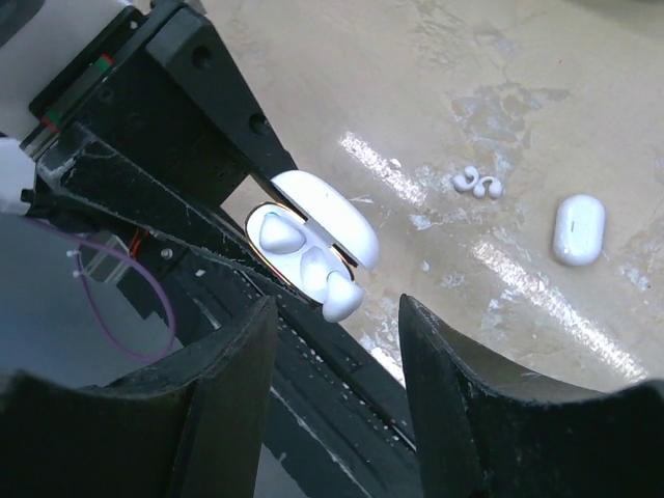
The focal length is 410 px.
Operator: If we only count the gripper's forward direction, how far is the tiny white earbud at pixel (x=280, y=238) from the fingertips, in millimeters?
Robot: 26 millimeters.
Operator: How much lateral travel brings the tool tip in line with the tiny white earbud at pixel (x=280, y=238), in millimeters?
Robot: Left by 22 millimeters.
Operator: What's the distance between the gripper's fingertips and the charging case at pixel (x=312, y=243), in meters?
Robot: 0.030 meters.
